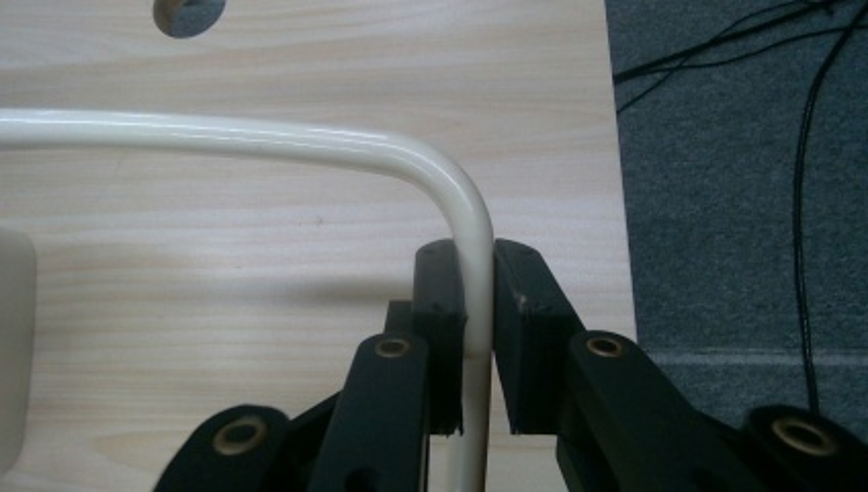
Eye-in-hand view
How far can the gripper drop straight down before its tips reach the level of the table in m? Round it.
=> The tips are 0.11 meters up.
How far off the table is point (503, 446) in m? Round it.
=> Its height is 0.00 meters.
